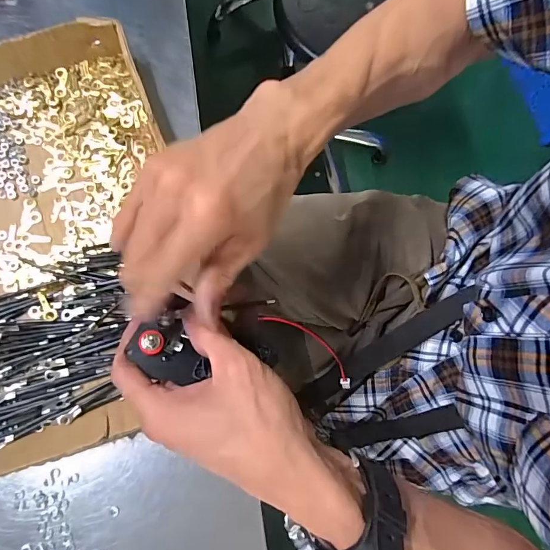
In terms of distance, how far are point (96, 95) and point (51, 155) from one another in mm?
69

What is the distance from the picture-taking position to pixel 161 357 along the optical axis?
25.4cm

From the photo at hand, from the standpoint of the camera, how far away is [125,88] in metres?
0.36

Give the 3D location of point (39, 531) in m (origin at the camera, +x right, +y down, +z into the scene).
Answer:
(-0.165, 0.180, 0.257)

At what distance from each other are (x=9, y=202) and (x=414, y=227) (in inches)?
15.32

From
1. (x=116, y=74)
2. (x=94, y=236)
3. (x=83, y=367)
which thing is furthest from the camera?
(x=116, y=74)

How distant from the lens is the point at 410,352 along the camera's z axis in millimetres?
422

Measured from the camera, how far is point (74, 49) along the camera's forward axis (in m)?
0.36

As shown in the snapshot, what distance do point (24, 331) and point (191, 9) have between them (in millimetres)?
1744

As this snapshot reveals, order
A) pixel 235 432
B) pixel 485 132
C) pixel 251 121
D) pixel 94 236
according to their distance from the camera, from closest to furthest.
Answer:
pixel 235 432 → pixel 251 121 → pixel 94 236 → pixel 485 132

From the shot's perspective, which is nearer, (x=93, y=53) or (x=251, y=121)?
(x=251, y=121)

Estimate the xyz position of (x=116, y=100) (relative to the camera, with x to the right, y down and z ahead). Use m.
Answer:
(-0.143, -0.156, 0.357)

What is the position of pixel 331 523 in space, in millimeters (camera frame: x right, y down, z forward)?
(30, 134, 210)

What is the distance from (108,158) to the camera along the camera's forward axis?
1.115ft

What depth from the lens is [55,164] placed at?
0.34 m

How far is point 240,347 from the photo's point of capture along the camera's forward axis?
22.6 cm

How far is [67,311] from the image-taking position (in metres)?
0.29

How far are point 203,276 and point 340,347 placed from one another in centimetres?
29.0

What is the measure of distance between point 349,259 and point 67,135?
29.2 centimetres

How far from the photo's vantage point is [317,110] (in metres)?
0.26

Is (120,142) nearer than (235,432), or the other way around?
(235,432)

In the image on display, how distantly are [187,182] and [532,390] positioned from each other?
254 mm
